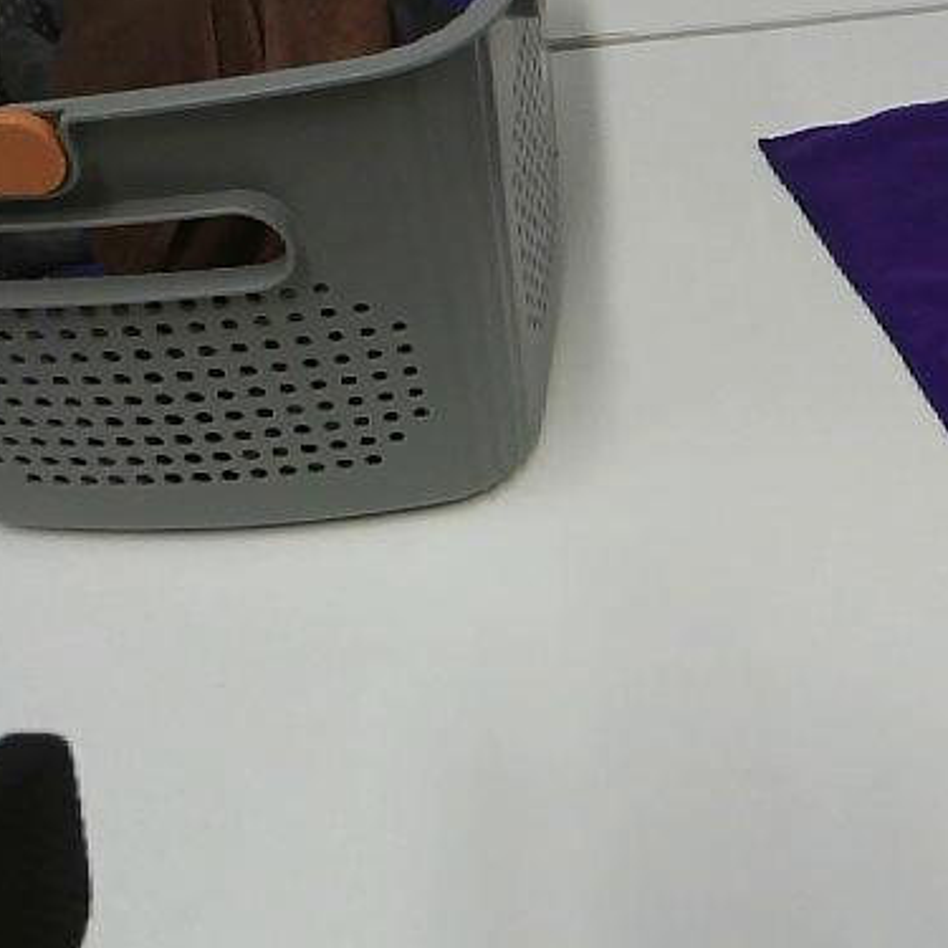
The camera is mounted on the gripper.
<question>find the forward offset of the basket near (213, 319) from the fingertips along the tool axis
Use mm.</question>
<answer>286 millimetres from the fingertips.</answer>
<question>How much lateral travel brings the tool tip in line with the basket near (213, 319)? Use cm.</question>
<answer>Should be 11.2 centimetres to the left.</answer>
